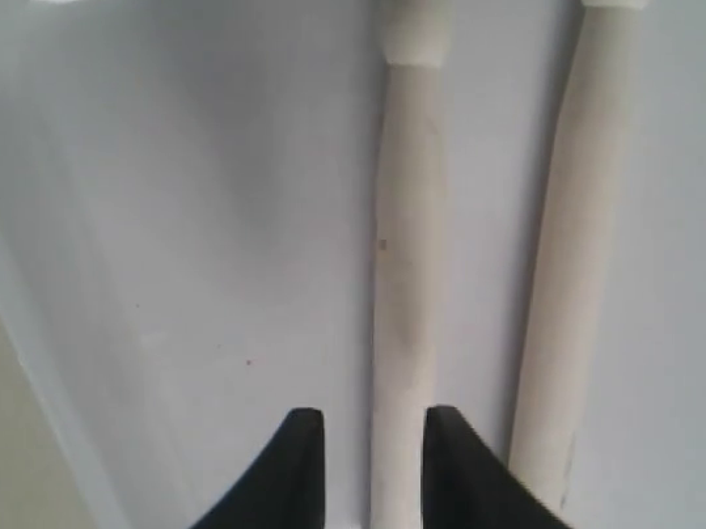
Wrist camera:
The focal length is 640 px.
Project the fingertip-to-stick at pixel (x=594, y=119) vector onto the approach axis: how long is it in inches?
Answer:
1.6 in
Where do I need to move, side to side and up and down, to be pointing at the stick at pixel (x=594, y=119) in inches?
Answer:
right by 1.9 in and up by 2.2 in
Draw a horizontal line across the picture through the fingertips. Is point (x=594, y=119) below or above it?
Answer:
above
